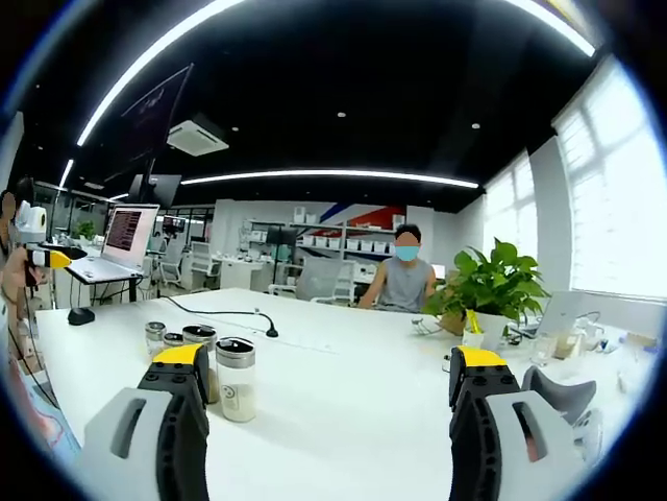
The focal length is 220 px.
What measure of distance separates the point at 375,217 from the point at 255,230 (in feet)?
9.93

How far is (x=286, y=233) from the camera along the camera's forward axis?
4223 millimetres

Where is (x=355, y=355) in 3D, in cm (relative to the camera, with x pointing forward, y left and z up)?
(53.6, -6.4, -28.1)

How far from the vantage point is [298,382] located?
0.37 metres

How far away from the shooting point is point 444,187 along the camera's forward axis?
14.281 ft

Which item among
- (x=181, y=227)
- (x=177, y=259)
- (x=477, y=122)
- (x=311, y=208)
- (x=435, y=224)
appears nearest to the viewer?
(x=477, y=122)

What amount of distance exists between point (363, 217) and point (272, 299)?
464.5 centimetres

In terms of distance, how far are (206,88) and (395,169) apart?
3351mm

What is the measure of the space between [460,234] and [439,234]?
1.814 ft

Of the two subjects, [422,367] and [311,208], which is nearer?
[422,367]

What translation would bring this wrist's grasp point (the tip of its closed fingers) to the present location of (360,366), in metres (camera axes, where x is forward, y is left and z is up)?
(0.339, -0.055, -0.223)

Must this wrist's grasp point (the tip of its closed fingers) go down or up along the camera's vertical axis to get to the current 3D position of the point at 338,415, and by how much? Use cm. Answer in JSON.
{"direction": "down", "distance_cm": 20.9}

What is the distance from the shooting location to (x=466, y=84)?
1428 mm

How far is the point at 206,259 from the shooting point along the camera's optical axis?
354.0 centimetres

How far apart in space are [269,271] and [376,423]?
4.31 metres

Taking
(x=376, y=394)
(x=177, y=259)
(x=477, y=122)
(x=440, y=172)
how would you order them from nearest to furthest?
(x=376, y=394)
(x=477, y=122)
(x=177, y=259)
(x=440, y=172)

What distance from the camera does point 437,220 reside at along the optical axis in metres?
5.05

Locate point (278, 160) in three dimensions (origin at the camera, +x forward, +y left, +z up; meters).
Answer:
(3.777, 0.991, 1.662)

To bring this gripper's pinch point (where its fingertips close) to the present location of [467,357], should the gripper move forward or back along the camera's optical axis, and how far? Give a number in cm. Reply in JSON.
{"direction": "back", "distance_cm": 4.4}

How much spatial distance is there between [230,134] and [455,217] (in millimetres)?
5295

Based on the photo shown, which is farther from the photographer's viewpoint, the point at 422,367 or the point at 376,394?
the point at 422,367

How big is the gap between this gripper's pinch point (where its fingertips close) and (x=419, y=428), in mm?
273

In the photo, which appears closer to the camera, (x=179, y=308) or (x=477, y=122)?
(x=179, y=308)

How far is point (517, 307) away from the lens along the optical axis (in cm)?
46.2

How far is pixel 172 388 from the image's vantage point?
58 millimetres

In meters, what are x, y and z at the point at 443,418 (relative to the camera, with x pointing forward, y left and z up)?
(0.251, -0.186, -0.282)

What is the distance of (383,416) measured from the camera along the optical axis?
0.900 ft
